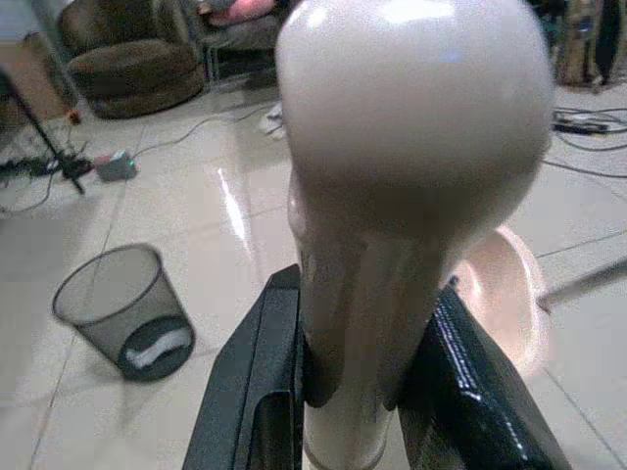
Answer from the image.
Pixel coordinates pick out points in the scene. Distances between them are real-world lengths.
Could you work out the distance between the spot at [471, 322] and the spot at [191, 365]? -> Somewhere around 89.0cm.
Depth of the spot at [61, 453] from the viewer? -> The spot at [61, 453] sits about 76.1cm away.
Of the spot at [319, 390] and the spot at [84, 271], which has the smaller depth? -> The spot at [319, 390] is the nearer one.
